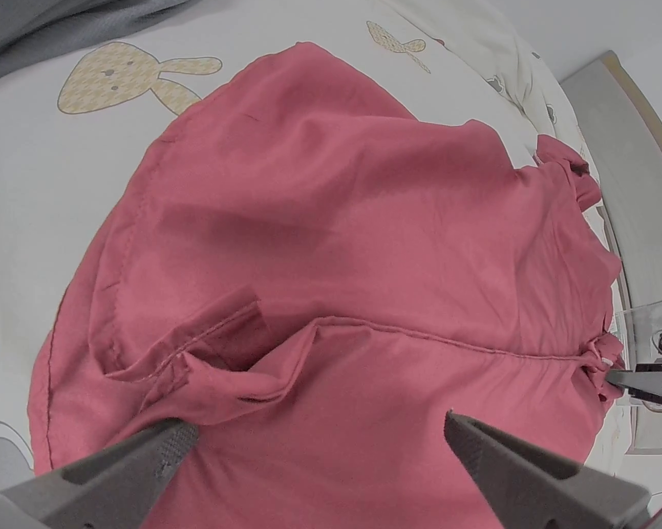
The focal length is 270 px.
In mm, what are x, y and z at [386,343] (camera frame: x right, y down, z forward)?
(22, 31, 101)

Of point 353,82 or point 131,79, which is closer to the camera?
point 131,79

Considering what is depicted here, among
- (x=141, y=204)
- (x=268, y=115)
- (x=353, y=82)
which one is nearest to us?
(x=141, y=204)

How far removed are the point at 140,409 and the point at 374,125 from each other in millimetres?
145

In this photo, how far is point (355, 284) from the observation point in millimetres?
107

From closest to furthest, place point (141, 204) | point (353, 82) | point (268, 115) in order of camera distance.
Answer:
point (141, 204)
point (268, 115)
point (353, 82)

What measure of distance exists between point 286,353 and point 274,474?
4.3 cm

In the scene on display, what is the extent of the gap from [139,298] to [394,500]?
0.409 feet

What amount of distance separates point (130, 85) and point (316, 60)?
0.305 ft

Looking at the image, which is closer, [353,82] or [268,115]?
[268,115]

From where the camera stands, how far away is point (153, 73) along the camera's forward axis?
0.331 ft

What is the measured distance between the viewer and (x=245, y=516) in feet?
0.20

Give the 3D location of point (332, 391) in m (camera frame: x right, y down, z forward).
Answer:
(0.001, 0.044, 0.086)

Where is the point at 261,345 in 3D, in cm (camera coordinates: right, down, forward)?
(-2.3, 2.6, 8.2)

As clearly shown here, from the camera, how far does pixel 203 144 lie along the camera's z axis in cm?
8.8

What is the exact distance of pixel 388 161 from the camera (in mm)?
123

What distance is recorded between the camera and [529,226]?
7.27 inches

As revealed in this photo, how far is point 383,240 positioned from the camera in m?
0.12

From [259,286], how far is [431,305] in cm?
8.0

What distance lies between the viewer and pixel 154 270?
0.07m

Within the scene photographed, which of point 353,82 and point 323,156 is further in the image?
point 353,82

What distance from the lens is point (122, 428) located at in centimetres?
5.6

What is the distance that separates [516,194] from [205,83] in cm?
24.3
